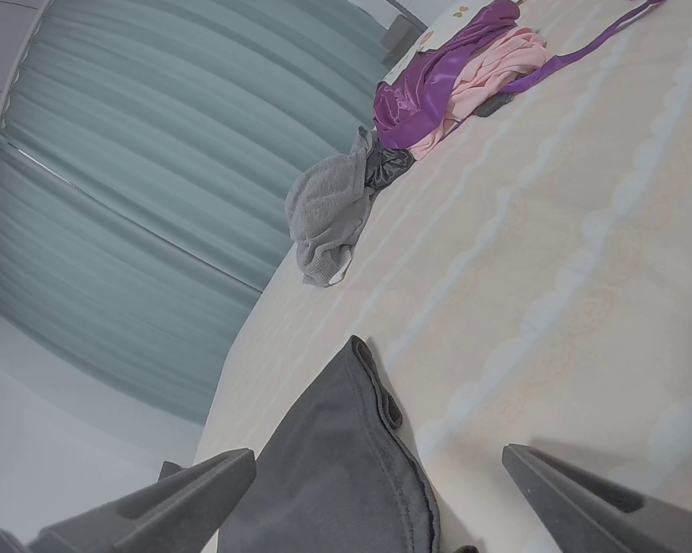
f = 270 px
* **depth of point 471,198:** 210 millimeters
* **depth of point 150,408:** 2053 millimeters
* **depth of point 458,532:** 78 millimeters
* **depth of point 388,208:** 381 millimeters
* **depth of point 162,179:** 1399 millimeters
